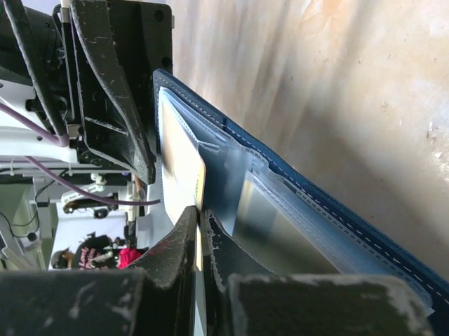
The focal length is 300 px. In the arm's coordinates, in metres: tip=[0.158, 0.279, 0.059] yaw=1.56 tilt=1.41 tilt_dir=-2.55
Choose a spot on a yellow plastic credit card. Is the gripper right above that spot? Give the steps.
Yellow plastic credit card: at (181, 157)
Going straight down, the gripper lands at: (292, 210)
Gap right in the picture ≈ -0.013 m
Gap up in the picture ≈ 0.028 m
Picture right, in the arm's axes = (cos(yaw), sin(yaw)) = (cos(1.56), sin(1.56)) = (0.011, 1.000)
Picture up, in the arm's axes = (-sin(yaw), cos(yaw)) = (-1.000, 0.011)
Move = gap right * picture right + gap up * picture up = -0.013 * (0.011, 1.000) + 0.028 * (-1.000, 0.011) = (-0.028, -0.013) m
Target = tip + move = (0.158, 0.279) + (-0.028, -0.013) = (0.130, 0.266) m
Length of the move = sqrt((-0.028)^2 + (-0.013)^2) = 0.031 m
Lined up (within 0.02 m)? 0.031 >= 0.02, so no
